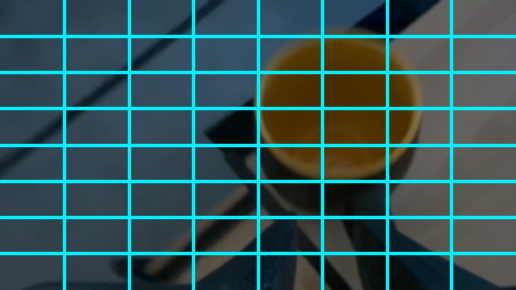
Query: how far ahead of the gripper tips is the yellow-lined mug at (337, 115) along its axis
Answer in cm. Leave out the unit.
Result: 11.7
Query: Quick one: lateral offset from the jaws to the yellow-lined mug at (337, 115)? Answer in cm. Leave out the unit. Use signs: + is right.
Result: 1.9
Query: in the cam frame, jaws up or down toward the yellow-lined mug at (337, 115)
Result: up
